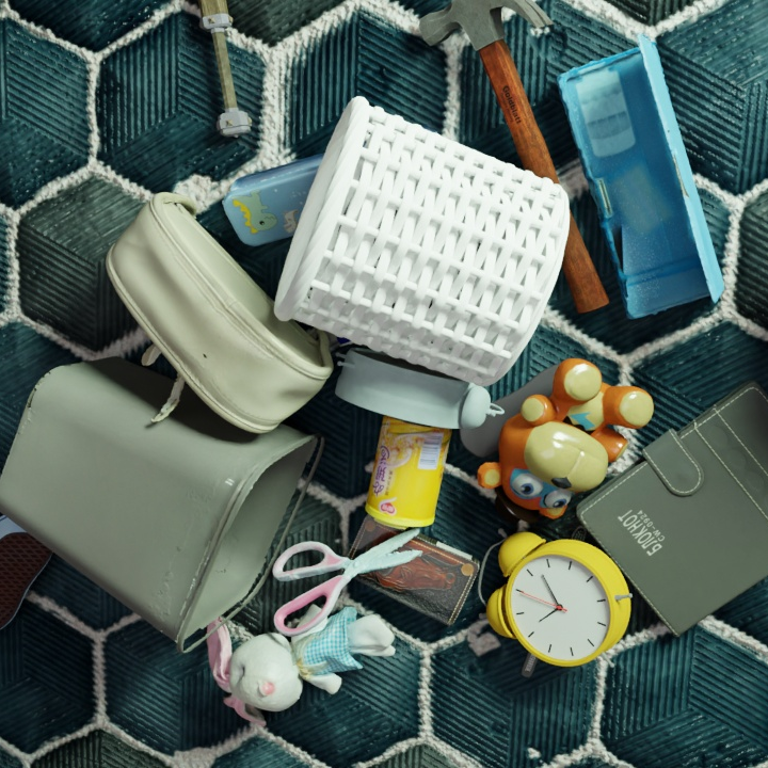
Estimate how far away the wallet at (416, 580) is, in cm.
97.0
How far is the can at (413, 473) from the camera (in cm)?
92.9
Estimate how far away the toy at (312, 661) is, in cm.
95.9
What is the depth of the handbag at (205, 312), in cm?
87.6
